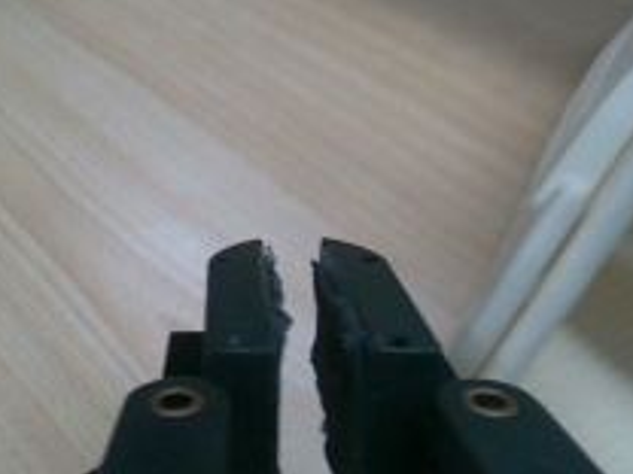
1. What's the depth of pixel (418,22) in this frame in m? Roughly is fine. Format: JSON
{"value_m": 0.25}
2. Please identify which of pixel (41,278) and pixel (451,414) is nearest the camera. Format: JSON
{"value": "pixel (451,414)"}
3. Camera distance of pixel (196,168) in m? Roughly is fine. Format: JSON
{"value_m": 0.21}
